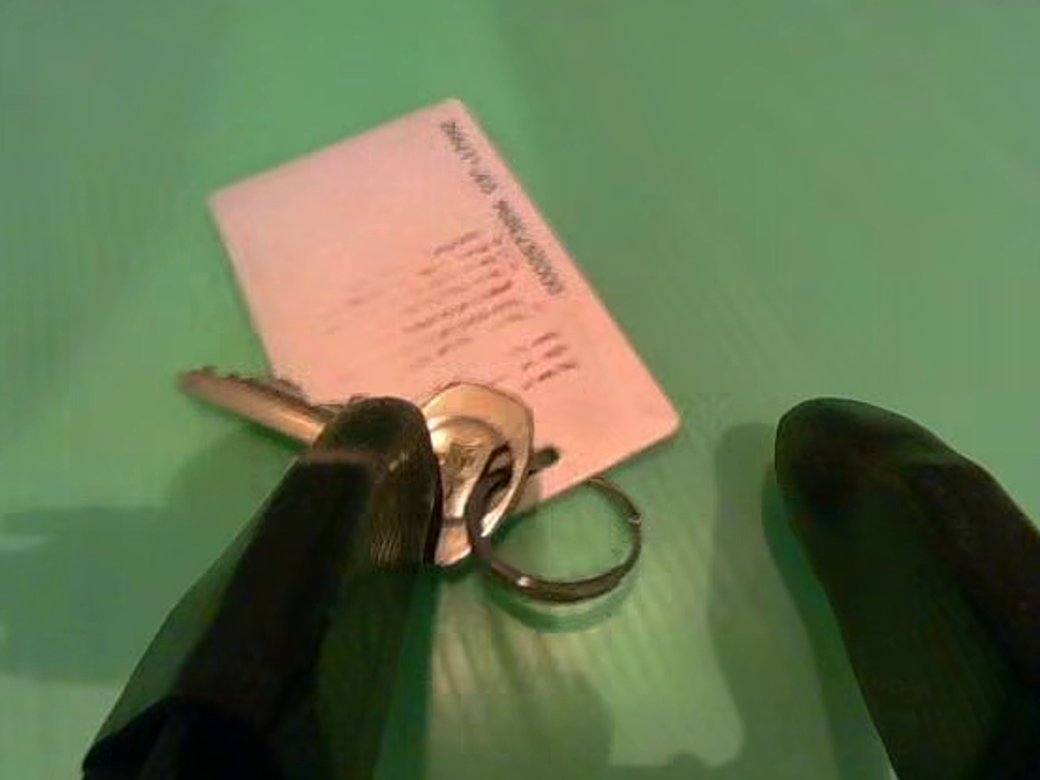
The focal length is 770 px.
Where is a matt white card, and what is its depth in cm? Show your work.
Position in the image: (403, 269)
Edge pixels: (317, 400), (554, 237)
Size in pixels = √((554 - 317)² + (400 - 237)²) = 288 px
Actual size ≈ 4.7 cm
Distance = focal length × actual size / size in pixels = 770 × 4.7 / 288 = 12.6 cm
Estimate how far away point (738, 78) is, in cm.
15.5
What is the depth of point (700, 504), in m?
0.11
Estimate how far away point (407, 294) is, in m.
0.13
